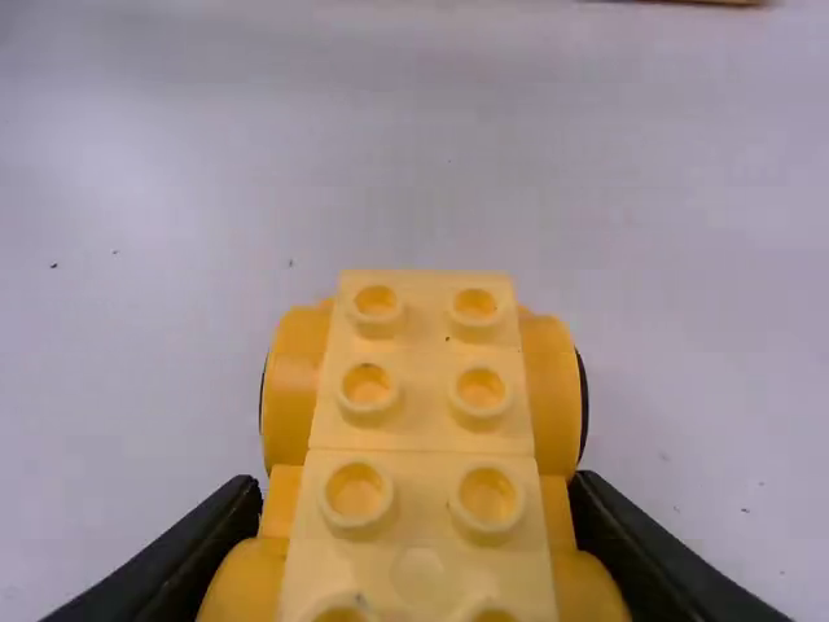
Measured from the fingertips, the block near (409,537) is 3.6 centimetres away.
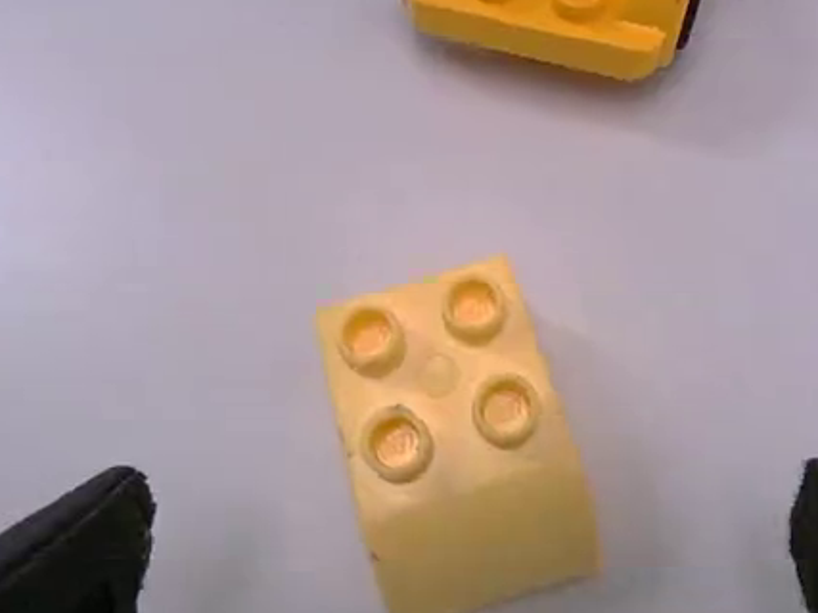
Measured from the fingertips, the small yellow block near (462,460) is 1.1 centimetres away.
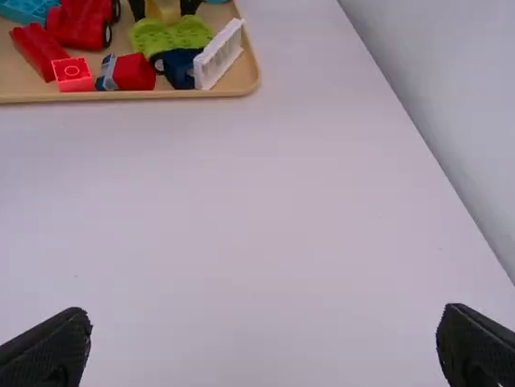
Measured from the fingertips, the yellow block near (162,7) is 42.7 centimetres away.
